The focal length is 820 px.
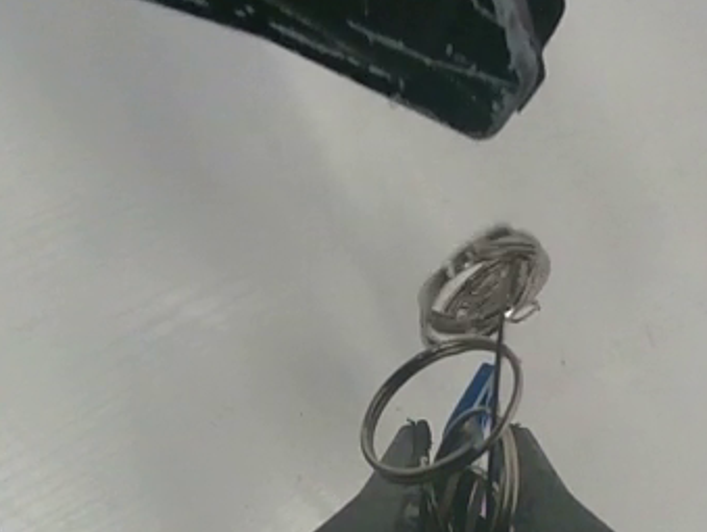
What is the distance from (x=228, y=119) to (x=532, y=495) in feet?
0.85

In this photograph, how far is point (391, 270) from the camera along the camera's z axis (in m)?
0.34

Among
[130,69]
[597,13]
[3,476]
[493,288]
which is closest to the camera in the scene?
[493,288]

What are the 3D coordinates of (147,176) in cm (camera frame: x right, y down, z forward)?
(-7.7, -3.3, 33.0)

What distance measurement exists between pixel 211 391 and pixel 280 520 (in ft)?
0.19

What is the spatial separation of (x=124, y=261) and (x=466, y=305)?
0.691ft

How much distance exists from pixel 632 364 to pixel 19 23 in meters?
0.28

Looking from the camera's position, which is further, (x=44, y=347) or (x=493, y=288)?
(x=44, y=347)

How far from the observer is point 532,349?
0.34m

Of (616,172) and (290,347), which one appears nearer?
(290,347)

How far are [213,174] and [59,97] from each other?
0.202 feet

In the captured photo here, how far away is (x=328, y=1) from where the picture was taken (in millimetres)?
92

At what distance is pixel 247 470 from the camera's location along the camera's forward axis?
1.051 feet

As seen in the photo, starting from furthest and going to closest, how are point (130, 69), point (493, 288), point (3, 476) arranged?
point (130, 69), point (3, 476), point (493, 288)

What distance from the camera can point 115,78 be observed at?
1.094ft

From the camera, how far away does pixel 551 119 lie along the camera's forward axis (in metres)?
0.35

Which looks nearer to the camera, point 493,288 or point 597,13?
point 493,288

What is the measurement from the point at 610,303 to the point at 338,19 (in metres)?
0.28

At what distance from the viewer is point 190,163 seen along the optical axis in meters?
0.33

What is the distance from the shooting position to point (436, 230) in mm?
341

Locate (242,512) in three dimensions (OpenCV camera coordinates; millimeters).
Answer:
(-43, 96, 318)

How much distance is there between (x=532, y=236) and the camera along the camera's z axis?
34.5 cm

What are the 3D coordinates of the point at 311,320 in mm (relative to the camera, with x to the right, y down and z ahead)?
(-16, 22, 331)
